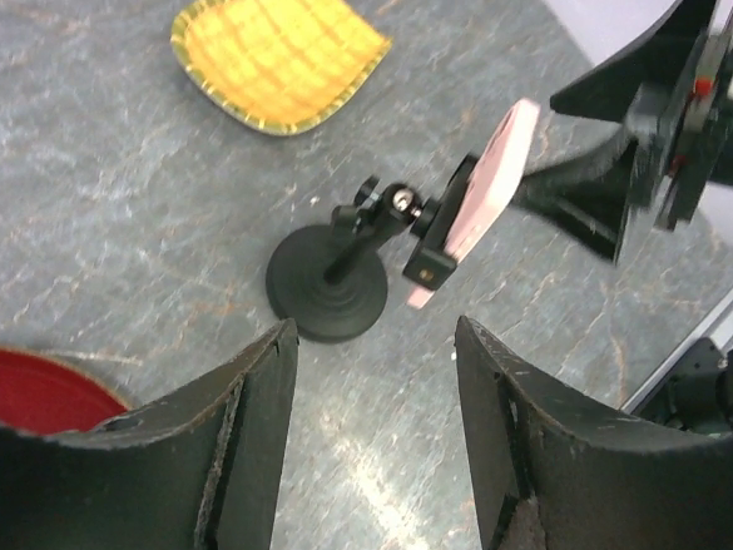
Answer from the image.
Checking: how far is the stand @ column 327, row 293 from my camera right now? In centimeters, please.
43.7 cm
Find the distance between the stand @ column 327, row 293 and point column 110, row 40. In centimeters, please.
31.9 cm
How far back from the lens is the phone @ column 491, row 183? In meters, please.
0.233 m
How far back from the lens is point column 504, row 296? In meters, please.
0.517 m
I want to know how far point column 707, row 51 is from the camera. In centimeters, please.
18.8 cm
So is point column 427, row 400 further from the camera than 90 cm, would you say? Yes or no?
no
